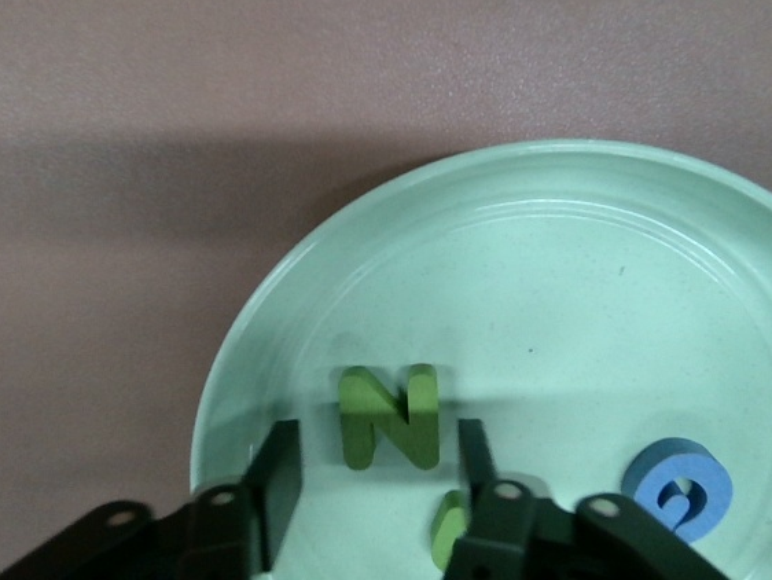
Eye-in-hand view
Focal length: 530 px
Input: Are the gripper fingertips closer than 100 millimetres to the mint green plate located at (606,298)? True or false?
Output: True
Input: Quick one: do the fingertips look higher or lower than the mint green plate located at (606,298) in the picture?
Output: Lower
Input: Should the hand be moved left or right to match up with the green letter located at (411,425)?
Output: right
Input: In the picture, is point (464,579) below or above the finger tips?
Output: Below
